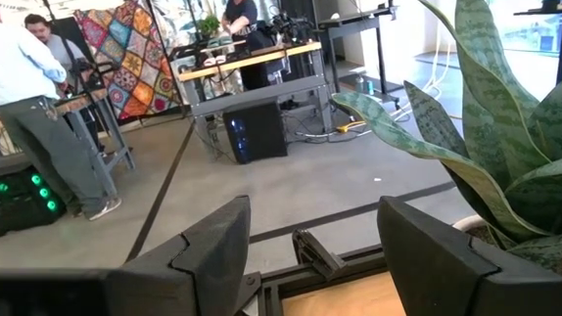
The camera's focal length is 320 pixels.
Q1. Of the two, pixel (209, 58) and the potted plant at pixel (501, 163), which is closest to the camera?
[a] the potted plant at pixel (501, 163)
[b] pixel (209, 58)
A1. a

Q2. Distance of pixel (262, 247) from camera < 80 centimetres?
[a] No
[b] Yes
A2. a

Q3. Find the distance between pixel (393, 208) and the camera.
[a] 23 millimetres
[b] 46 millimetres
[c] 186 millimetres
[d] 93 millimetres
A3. d

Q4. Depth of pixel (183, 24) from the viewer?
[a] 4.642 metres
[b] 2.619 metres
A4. a

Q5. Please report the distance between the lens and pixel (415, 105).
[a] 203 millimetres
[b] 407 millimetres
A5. a

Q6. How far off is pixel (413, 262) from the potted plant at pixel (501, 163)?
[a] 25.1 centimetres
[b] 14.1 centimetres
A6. b

